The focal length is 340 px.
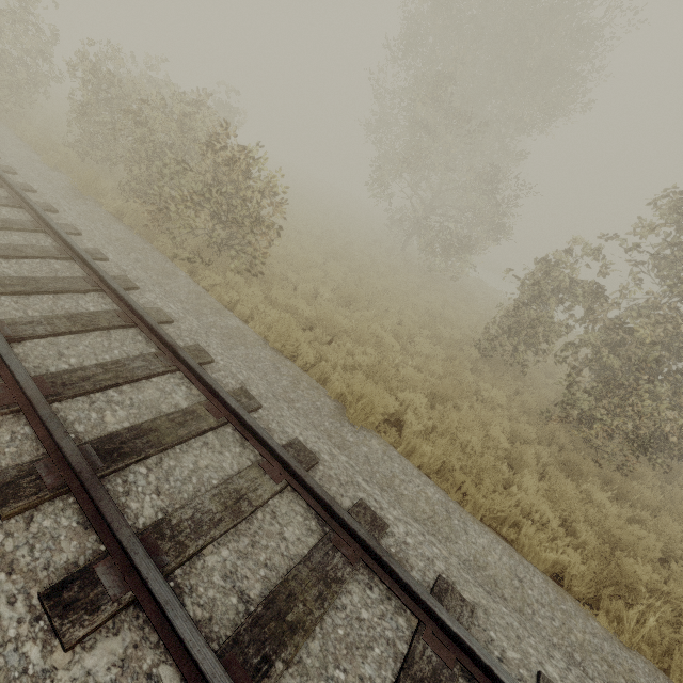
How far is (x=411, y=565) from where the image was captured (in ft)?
11.2

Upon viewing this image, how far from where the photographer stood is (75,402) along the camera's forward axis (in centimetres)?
345

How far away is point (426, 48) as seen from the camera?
17172 mm

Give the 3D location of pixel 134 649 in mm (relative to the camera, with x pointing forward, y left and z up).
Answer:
(2158, 1305, -1946)

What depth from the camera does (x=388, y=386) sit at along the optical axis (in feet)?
23.0

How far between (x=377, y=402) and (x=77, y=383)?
3665 millimetres

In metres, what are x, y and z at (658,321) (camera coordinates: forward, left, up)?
(7.79, -7.25, 0.45)

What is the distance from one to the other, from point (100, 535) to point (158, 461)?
800 mm

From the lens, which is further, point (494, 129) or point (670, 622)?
point (494, 129)

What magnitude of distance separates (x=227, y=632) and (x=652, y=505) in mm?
9548

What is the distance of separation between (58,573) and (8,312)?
3.36 m

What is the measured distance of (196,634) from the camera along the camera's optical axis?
2152mm

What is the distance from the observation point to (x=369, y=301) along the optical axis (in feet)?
39.4

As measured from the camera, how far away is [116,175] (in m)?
12.0

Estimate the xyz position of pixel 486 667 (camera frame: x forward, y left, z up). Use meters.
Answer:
(2.71, -1.15, -2.59)

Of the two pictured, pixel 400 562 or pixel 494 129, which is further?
pixel 494 129

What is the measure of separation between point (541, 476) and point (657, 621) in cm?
266

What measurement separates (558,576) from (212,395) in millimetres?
5619

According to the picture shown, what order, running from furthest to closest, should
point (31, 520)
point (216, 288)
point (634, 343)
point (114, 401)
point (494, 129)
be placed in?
point (494, 129) → point (634, 343) → point (216, 288) → point (114, 401) → point (31, 520)

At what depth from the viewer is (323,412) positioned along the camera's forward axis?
5.16 m

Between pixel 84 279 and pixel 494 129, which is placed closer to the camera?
pixel 84 279

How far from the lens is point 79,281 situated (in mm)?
5113

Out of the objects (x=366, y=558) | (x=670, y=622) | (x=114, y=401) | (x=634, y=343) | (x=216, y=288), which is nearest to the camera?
(x=366, y=558)
